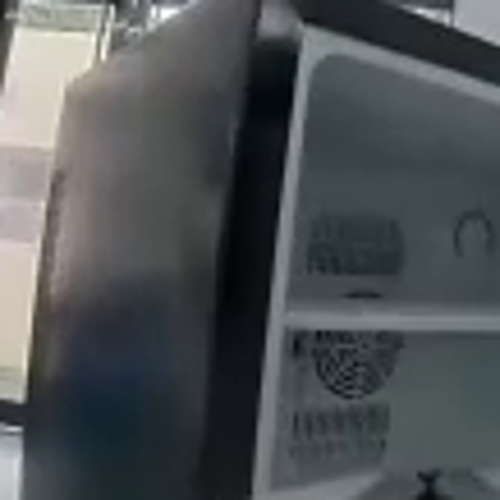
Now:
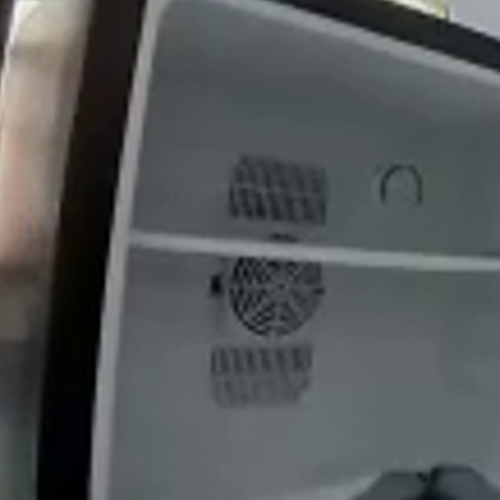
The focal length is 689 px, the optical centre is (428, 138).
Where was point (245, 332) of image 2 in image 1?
[327, 394]
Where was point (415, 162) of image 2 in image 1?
[485, 209]
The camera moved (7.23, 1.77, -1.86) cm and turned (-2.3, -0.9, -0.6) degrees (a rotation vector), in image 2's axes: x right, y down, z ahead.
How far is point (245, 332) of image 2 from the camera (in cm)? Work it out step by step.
Same point in image 1: (327, 394)
Lens distortion: too large to triangulate
Estimated depth ≈ 51.2 cm
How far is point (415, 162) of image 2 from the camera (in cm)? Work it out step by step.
Same point in image 1: (485, 209)
Lens distortion: small
With the camera's turn undone = (485, 209) rotated by (2.3, 0.9, 0.6) degrees = (495, 182)
Shift in x = 495 - 415 = 80 px
Pixels from centre = 495 - 428 = 67 px
Depth = (focal length * move right - pixels from centre * move ahead) / shift = (689 * 7.23 - 67 * (-1.86)) / 80 = (4981.47 - (-124.62)) / 80 = 5106.09 / 80 = 63.8 cm
